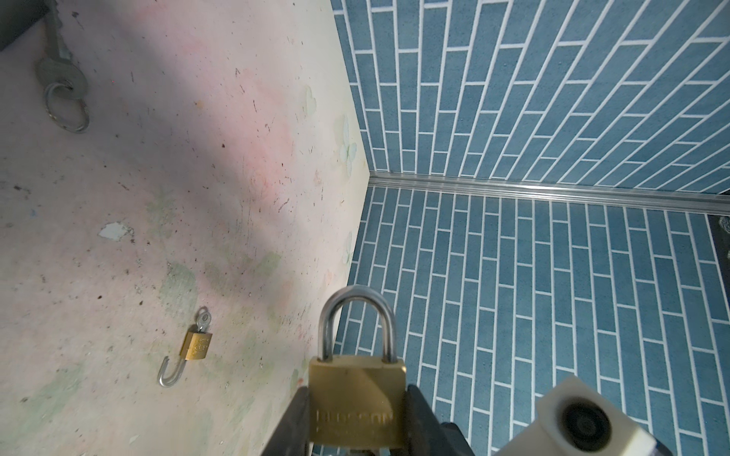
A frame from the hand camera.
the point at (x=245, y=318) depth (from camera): 11.2 inches
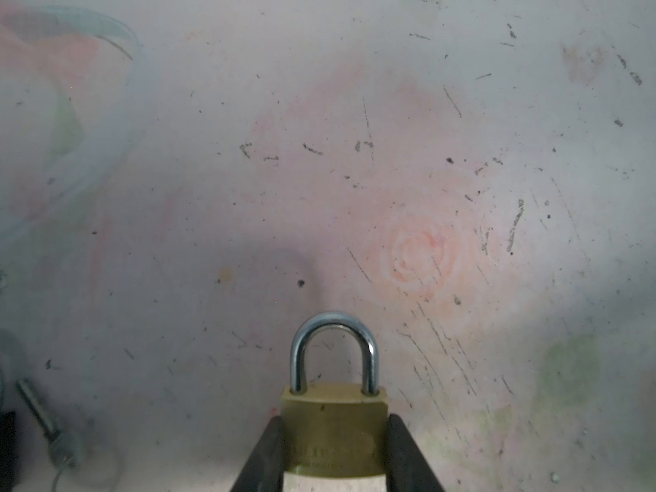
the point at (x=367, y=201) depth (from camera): 5.3 inches
